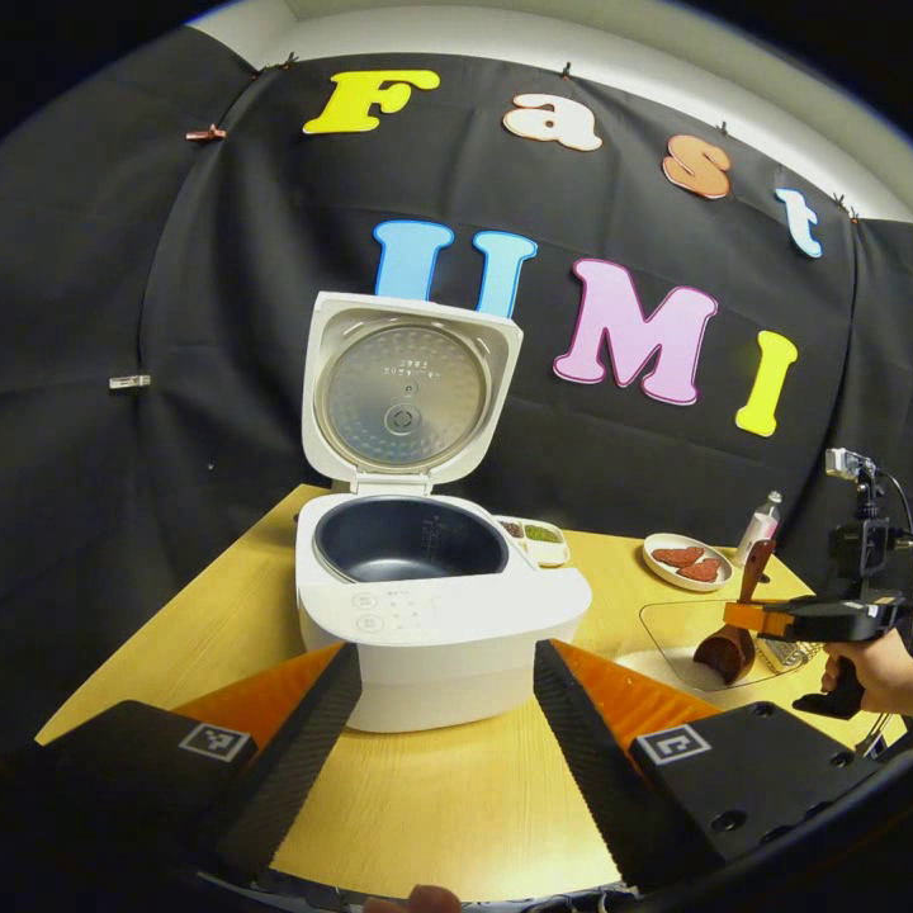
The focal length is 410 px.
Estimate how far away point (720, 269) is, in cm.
67.3
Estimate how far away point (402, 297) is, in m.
0.73
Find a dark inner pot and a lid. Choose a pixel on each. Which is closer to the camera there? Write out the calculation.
Dark inner pot: pixel (393, 537), depth ≈ 51.3 cm
Lid: pixel (410, 359), depth ≈ 41.7 cm
Comparison: 41.7 < 51.3
Answer: lid
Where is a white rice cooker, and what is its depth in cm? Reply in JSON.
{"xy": [421, 587], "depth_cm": 28.1}
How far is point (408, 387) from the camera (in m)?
0.44
